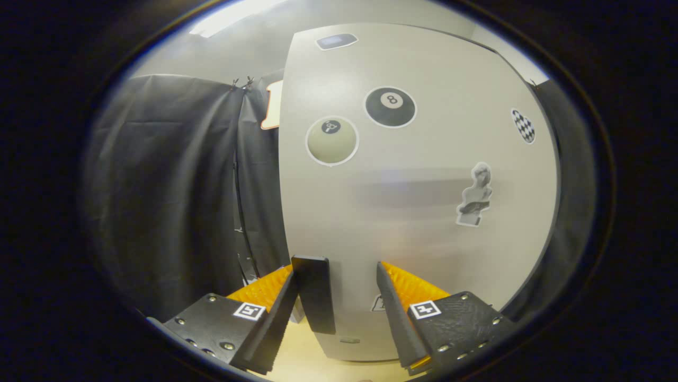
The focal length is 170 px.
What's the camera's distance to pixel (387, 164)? It's 12 centimeters away.
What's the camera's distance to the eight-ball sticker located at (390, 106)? It's 12 centimeters away.
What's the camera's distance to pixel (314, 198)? It's 13 centimeters away.
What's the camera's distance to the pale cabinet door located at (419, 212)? It's 12 centimeters away.
